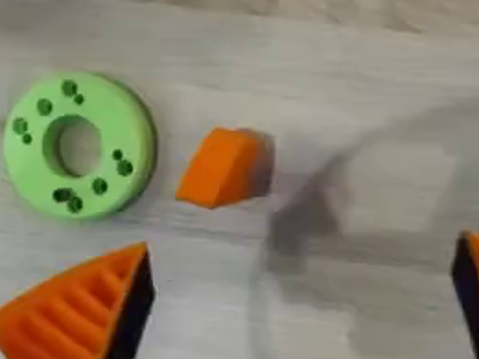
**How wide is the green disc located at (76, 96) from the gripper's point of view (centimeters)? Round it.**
Looks like 9 cm.

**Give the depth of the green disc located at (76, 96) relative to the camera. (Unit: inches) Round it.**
The depth is 16 in.

